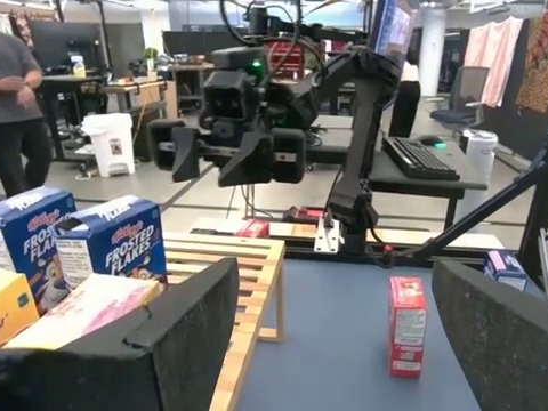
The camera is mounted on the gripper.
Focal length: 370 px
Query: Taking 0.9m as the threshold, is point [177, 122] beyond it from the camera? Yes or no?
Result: No.
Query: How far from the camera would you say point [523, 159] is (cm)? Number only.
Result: 415.6
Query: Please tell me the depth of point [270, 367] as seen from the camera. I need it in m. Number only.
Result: 0.518
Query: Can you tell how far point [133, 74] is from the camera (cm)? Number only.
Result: 511.9
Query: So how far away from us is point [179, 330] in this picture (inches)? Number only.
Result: 2.7
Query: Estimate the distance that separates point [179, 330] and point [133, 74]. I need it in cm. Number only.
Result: 566.7
